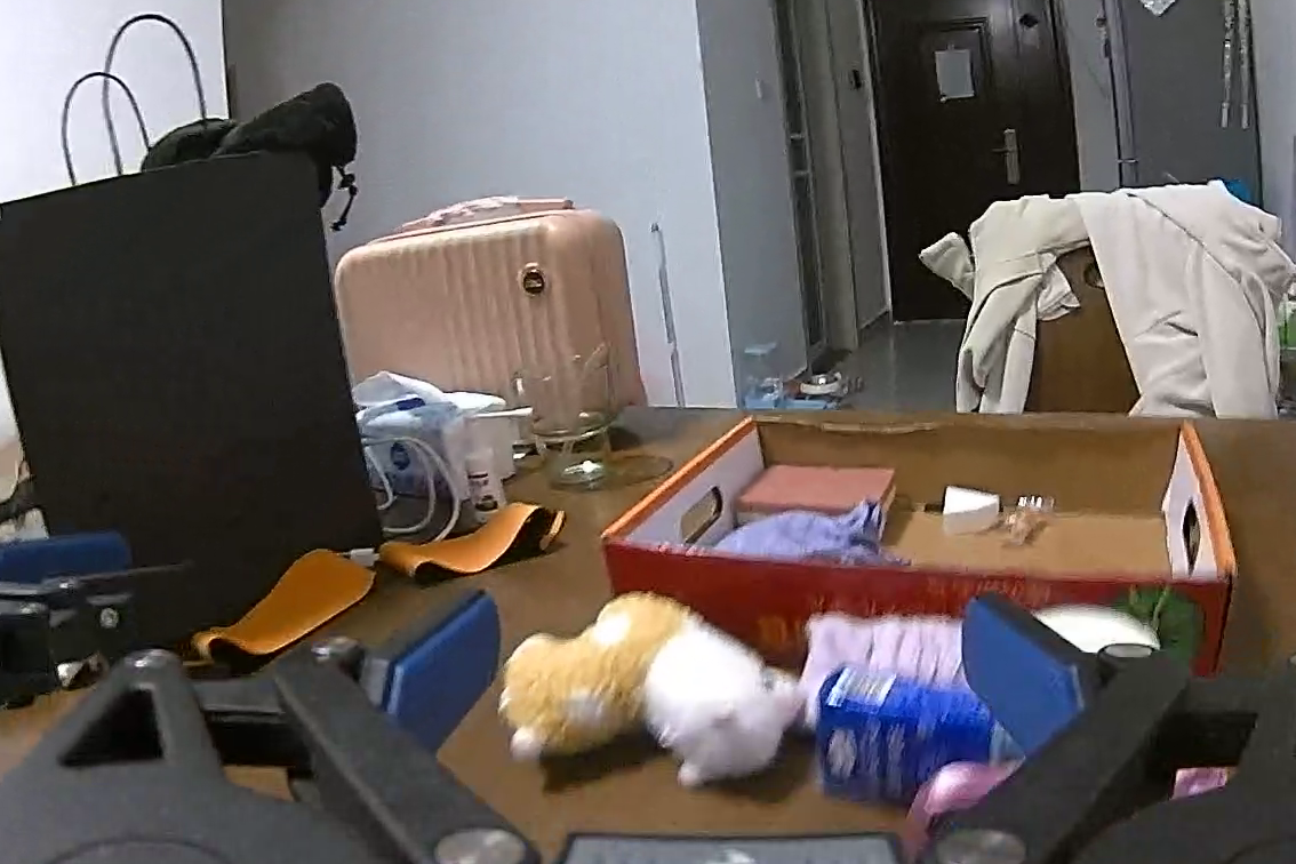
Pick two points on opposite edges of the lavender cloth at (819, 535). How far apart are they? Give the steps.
True size ≈ 10.2 cm
Edges: (720, 541), (881, 532)
Size in the image = √((881 − 720)² + (541 − 532)²) = 161 px
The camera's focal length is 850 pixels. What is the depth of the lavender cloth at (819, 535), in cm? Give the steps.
Distance = focal length × true size / size in the image = 850 × 10.2 / 161 = 53.9 cm
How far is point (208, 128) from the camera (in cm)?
53.7
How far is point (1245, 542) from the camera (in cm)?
49.2
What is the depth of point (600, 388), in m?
0.79
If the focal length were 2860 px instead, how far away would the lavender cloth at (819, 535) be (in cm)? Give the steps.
Distance = focal length × true size / size in the image = 2860 × 10.2 / 161 = 181.2 cm
